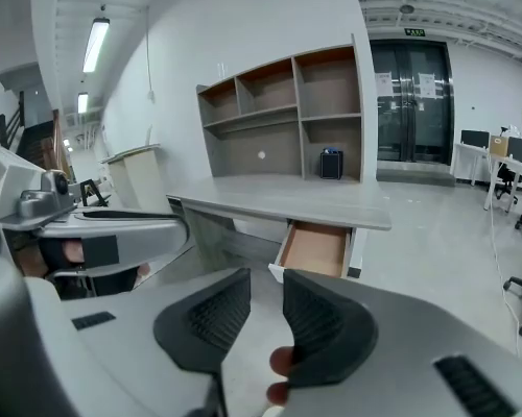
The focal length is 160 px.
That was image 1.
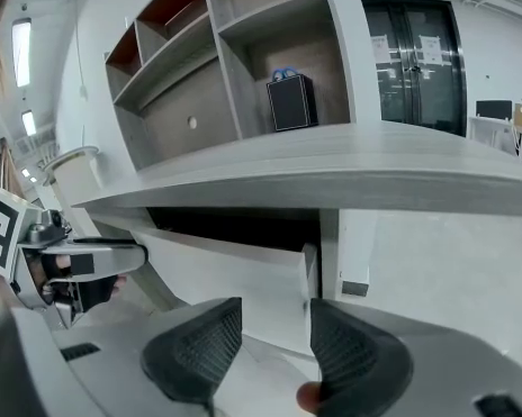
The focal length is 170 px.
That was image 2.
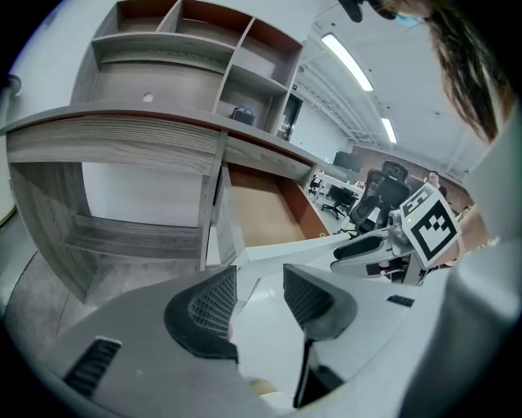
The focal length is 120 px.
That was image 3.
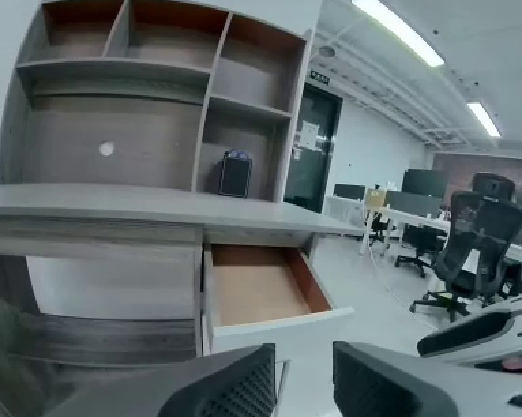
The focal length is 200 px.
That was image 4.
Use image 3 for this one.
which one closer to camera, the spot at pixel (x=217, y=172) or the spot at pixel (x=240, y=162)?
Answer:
spot at pixel (x=217, y=172)
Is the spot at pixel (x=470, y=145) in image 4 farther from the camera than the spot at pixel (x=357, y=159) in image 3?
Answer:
yes
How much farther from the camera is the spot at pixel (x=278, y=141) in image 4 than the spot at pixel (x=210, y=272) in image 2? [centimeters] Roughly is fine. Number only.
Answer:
57
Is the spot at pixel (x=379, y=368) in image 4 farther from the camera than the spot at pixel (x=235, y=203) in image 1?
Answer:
no
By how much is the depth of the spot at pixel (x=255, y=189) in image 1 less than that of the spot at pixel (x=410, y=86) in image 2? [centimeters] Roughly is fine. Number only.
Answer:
109
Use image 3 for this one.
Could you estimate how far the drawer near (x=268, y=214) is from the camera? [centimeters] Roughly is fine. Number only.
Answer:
26
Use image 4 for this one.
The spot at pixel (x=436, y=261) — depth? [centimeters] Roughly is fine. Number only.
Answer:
113
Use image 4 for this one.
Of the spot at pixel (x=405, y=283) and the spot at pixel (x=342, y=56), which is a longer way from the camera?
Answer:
spot at pixel (x=342, y=56)
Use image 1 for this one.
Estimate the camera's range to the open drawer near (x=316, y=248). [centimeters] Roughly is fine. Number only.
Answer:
49
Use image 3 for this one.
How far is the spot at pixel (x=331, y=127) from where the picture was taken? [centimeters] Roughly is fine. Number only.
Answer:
346
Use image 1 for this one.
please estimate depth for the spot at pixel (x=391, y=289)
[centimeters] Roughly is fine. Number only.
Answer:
79
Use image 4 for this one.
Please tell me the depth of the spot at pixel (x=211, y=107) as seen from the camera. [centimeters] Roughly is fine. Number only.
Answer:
63
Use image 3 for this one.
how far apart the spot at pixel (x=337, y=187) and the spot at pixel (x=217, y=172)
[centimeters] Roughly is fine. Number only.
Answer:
286
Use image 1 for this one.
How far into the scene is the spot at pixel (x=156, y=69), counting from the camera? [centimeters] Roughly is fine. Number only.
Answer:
107
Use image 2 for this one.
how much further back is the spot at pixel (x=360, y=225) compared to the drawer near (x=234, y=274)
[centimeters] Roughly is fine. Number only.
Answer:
40
